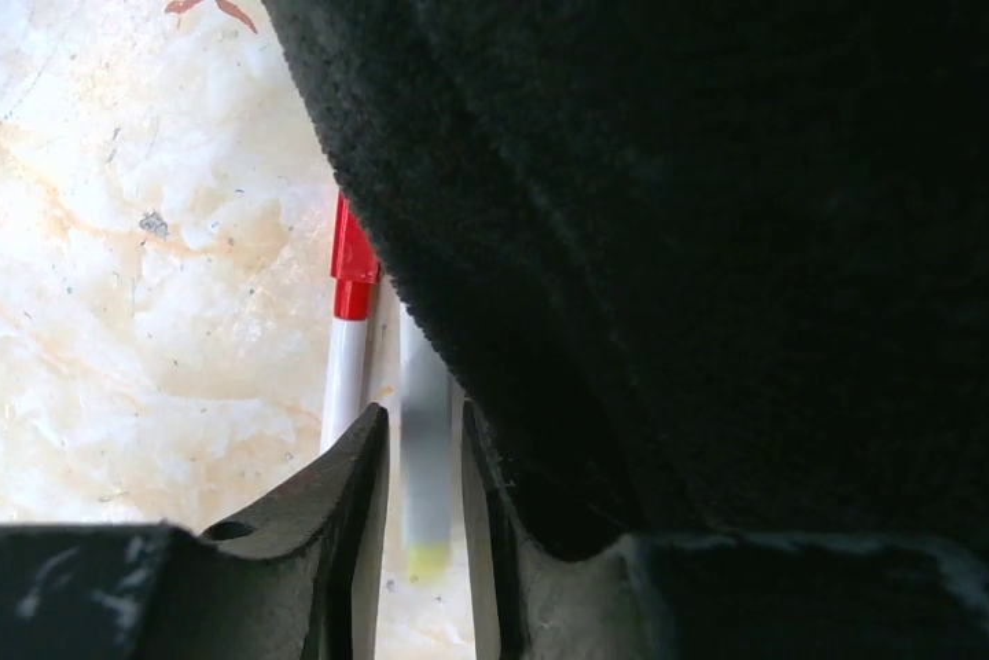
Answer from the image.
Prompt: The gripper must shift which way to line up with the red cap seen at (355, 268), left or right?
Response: left

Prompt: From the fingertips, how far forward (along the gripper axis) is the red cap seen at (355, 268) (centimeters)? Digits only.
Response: 2.5

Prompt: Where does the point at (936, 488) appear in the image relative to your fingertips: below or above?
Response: below

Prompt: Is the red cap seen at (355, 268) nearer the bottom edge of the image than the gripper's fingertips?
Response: no

